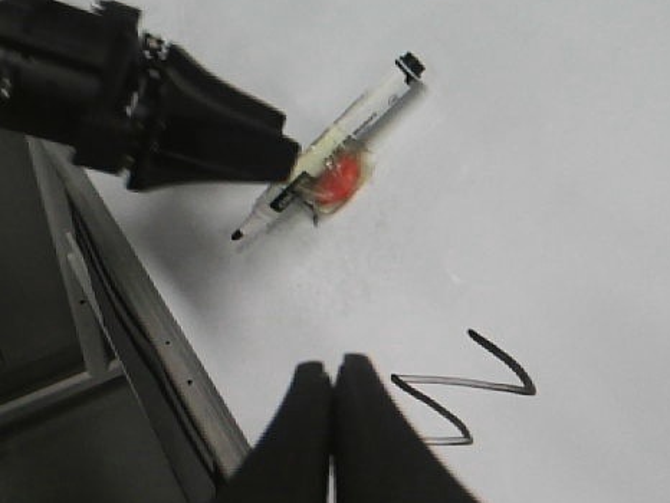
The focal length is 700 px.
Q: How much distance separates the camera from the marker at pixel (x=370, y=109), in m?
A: Roughly 0.351m from the viewpoint.
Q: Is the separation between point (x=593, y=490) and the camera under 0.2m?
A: No
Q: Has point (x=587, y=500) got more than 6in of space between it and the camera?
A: Yes
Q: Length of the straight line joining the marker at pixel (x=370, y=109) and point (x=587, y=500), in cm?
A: Around 19.9cm.
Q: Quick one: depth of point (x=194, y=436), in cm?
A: The camera is 38.2cm from point (x=194, y=436).
